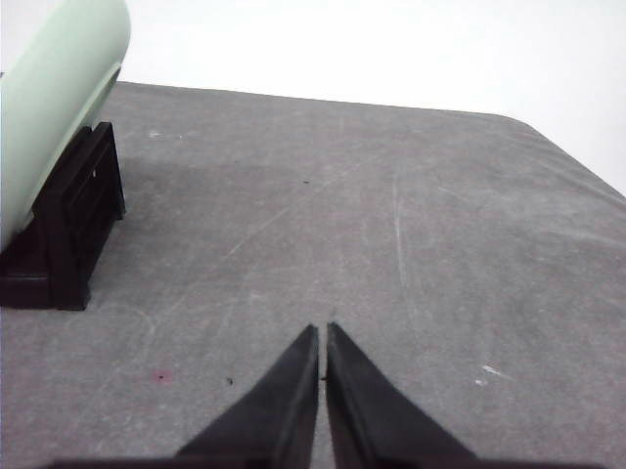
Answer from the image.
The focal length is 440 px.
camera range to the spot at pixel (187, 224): 36.6 cm
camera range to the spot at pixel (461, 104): 71.4 cm
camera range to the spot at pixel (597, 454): 23.1 cm
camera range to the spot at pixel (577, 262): 38.7 cm
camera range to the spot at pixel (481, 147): 60.7 cm
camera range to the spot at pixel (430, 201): 45.1 cm
